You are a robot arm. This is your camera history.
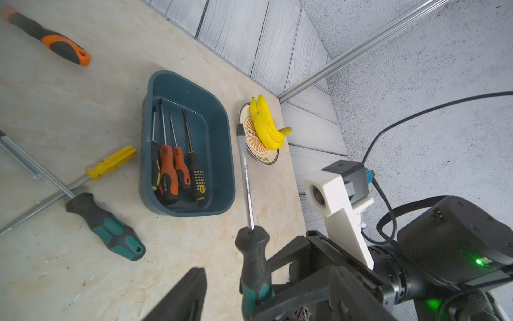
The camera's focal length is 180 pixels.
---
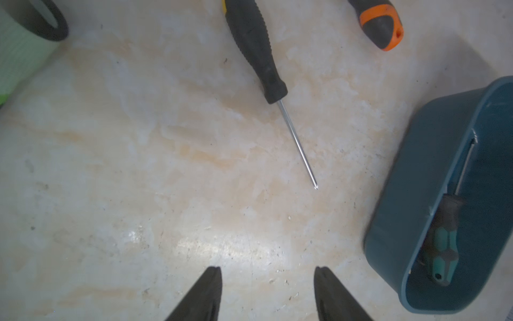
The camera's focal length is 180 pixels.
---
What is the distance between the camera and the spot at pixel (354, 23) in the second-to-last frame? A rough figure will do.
about 60 cm

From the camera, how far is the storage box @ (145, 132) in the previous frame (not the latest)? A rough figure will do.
about 28 cm

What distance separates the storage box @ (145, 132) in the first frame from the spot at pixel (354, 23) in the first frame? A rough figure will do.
about 71 cm

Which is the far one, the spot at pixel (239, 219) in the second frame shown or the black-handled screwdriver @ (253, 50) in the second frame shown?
the spot at pixel (239, 219) in the second frame shown

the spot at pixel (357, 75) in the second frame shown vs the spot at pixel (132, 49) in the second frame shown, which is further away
the spot at pixel (357, 75) in the second frame shown

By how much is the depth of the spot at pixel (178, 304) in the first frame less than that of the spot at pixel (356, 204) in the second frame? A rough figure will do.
16 cm

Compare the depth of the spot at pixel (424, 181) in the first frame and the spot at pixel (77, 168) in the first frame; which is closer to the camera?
the spot at pixel (77, 168) in the first frame

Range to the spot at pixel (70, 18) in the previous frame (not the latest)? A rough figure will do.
about 28 cm

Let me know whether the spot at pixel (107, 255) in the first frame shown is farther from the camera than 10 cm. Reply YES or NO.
YES

